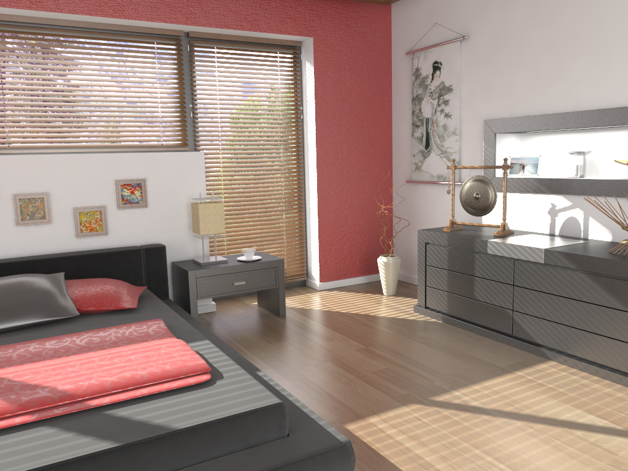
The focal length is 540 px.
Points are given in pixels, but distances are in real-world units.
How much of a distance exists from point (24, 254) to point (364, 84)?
297cm

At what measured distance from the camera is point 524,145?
398cm

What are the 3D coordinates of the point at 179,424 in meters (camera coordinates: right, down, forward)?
(-0.43, 0.60, 1.72)

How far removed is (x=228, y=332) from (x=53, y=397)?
1801mm

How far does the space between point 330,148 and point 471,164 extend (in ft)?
3.86

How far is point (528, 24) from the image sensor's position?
3.57 metres

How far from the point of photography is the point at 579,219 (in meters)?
3.38

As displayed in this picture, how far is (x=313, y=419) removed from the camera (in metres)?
1.98

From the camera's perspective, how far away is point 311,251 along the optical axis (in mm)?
4768

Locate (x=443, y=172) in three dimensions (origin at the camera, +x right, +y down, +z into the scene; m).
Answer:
(1.04, -0.50, 4.36)

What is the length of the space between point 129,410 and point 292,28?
133 inches

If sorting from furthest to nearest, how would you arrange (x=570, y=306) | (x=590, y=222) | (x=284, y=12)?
1. (x=284, y=12)
2. (x=590, y=222)
3. (x=570, y=306)

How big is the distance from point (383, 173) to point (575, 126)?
73.3 inches

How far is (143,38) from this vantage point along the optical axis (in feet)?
13.1

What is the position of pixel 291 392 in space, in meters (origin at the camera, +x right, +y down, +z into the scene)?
(-0.11, 0.77, 2.66)

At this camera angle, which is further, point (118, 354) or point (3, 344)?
point (3, 344)

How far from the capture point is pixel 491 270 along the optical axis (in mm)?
3312

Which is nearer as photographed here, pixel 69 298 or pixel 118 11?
pixel 69 298

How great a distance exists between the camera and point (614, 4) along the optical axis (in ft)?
10.1

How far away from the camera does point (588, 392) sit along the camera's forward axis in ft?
8.44

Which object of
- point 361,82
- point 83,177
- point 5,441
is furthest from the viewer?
point 361,82

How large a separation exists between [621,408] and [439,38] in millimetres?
3011

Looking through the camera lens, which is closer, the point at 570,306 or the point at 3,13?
the point at 570,306
